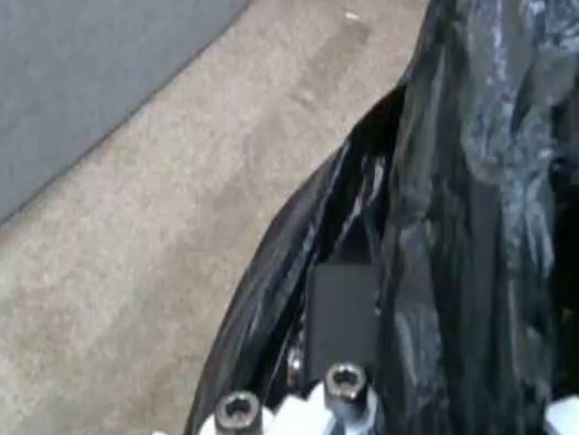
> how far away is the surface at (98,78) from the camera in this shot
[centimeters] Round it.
57 centimeters
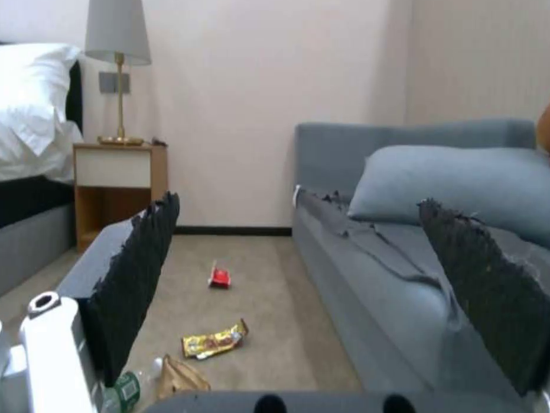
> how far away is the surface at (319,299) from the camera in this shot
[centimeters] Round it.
120 centimeters
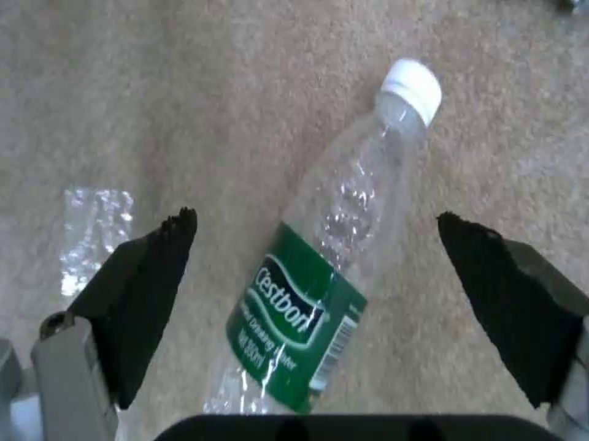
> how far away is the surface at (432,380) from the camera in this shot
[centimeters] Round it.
20 centimeters
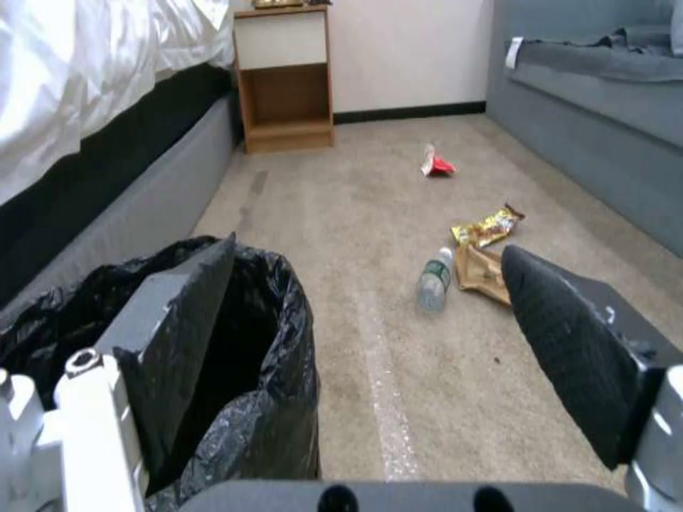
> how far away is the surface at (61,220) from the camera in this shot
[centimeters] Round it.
56 centimeters
